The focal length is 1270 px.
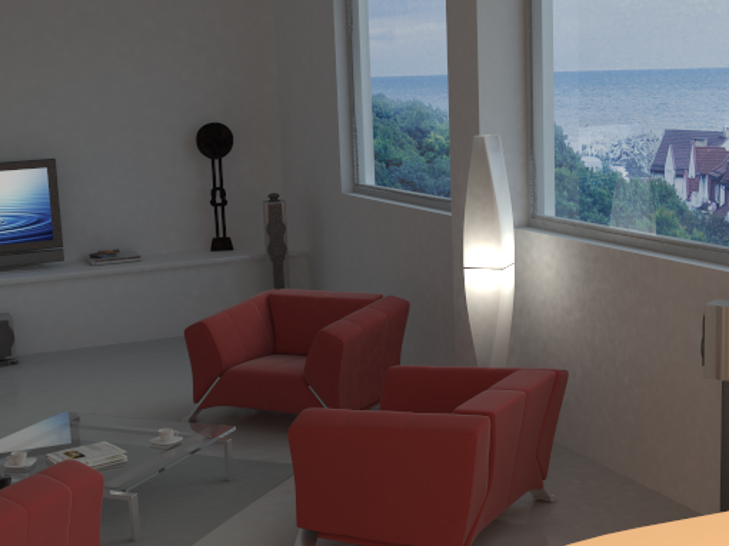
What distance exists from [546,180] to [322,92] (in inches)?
133

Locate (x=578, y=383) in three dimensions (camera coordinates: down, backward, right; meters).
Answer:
(0.62, -7.12, 1.18)

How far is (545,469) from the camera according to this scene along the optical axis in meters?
6.25

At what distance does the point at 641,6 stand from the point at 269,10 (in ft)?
17.8

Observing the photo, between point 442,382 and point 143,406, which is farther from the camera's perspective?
point 143,406

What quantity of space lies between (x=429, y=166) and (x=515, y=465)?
354cm

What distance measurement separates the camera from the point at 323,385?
7.50 metres

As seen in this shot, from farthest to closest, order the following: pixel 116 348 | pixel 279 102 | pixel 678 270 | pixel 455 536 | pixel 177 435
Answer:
pixel 279 102 → pixel 116 348 → pixel 177 435 → pixel 678 270 → pixel 455 536

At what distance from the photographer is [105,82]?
1087cm

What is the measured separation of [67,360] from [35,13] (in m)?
2.96

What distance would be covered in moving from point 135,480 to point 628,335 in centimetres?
262

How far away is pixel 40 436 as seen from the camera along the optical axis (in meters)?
6.83

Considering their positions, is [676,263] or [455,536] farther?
[676,263]

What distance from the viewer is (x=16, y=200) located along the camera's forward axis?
1047cm

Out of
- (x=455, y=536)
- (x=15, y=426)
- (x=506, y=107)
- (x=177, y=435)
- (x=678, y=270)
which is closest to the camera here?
(x=455, y=536)

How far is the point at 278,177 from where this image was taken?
11.6m

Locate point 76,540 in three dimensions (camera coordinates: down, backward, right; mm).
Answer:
(1070, -4956, -1149)

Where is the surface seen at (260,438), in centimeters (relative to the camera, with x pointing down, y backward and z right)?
(101, -769, -63)

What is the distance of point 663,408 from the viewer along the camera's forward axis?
6.39m

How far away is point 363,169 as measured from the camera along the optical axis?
10076mm

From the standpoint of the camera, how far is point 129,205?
36.4ft

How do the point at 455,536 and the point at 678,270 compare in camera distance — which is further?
the point at 678,270

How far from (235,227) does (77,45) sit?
2125 mm
